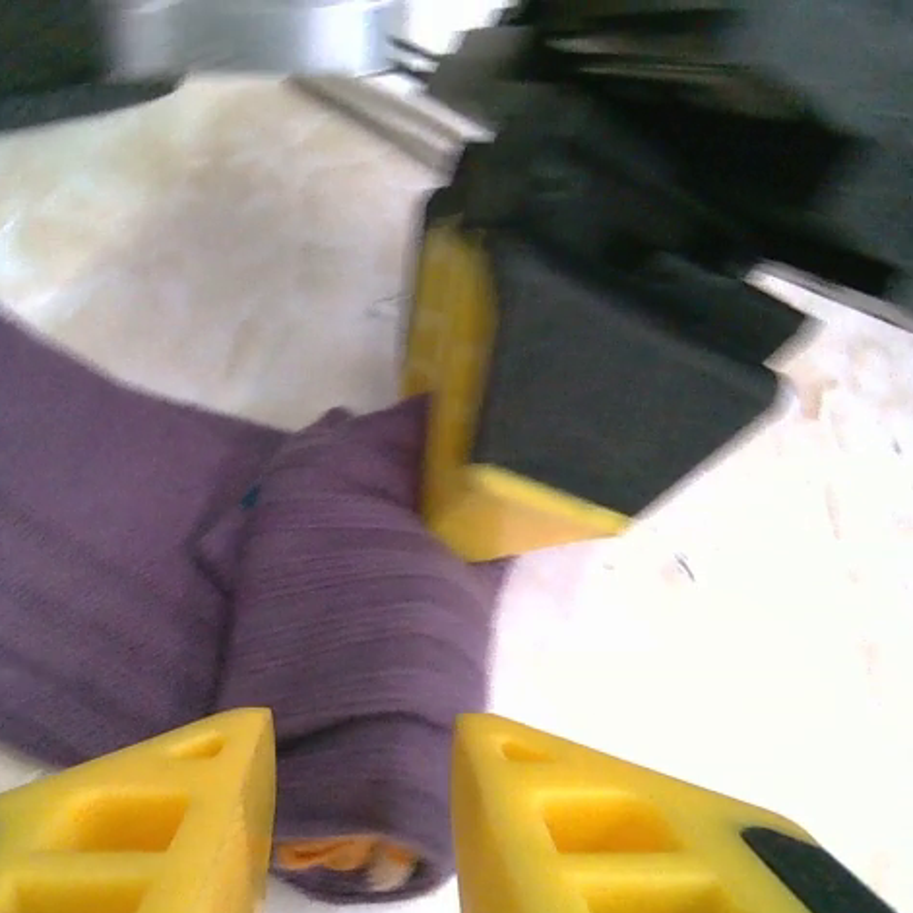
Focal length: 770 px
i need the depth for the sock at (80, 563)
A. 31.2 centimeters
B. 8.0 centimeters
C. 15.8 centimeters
C. 15.8 centimeters

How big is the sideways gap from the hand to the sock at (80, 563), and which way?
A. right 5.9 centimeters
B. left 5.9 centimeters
B. left 5.9 centimeters

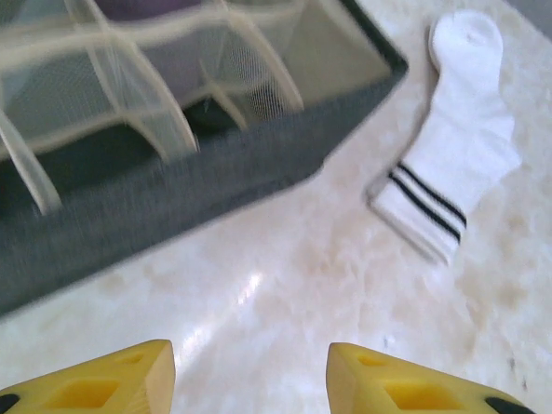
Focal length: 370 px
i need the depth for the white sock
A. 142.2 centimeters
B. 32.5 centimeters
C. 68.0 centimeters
B. 32.5 centimeters

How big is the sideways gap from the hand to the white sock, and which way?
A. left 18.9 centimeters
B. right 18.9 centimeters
B. right 18.9 centimeters

